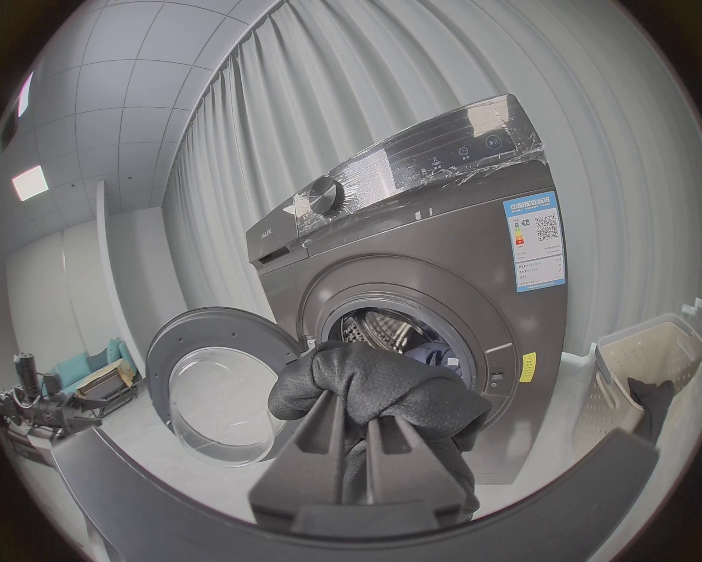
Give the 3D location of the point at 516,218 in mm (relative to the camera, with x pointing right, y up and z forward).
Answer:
(188, 71, 170)

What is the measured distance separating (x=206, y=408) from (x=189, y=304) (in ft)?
12.42

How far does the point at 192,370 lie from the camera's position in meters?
0.32

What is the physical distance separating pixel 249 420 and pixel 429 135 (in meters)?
0.67

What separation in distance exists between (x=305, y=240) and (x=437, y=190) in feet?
0.76

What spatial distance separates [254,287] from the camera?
140.6 centimetres

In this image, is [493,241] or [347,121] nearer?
[493,241]

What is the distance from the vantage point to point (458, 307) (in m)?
0.25

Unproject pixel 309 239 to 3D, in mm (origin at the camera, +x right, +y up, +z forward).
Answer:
(-77, 74, 332)

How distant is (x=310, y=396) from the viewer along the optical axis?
0.251 feet

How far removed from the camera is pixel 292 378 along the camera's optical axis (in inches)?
3.15

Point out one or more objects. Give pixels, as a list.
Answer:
- laundry basket [621,366]

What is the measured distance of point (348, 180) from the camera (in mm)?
264

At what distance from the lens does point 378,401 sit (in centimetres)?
6.0

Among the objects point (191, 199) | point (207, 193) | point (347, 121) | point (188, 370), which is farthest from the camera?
point (191, 199)

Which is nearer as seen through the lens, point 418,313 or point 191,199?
point 418,313

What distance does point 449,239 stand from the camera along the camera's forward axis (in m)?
0.22

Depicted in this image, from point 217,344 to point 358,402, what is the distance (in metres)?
0.43
